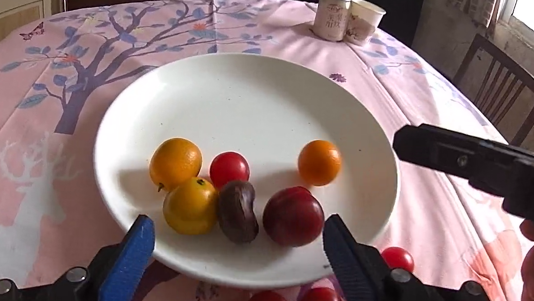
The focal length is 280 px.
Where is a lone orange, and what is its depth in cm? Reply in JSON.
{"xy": [320, 162], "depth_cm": 20.7}
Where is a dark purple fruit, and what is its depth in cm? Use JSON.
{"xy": [237, 212], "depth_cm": 16.2}
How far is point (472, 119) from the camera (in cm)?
35.3
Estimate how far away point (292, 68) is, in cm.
31.0
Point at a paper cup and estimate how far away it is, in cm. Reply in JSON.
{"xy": [366, 21], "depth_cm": 45.8}
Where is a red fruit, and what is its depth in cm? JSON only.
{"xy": [229, 169], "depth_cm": 19.7}
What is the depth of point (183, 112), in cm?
27.3
